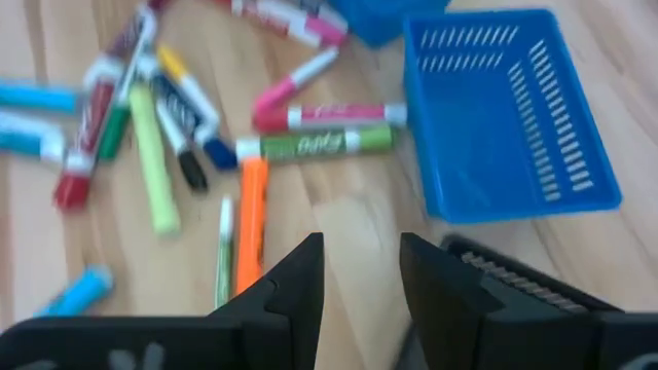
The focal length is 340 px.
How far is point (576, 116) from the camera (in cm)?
22.5
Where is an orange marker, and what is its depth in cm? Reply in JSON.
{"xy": [254, 165], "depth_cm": 24.5}
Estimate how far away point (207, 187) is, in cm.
24.9
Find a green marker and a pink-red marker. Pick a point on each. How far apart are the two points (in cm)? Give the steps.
Green marker: at (325, 143), depth: about 25.2 cm
Pink-red marker: at (325, 117), depth: about 25.7 cm
Gap in the image plane: about 2.0 cm
Depth gap = 25.7 - 25.2 = 0.5 cm
Distance = sqrt(gap in the image plane^2 + depth gap^2) = sqrt(2.0^2 + 0.5^2) = 2.1 cm
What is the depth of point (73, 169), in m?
0.24
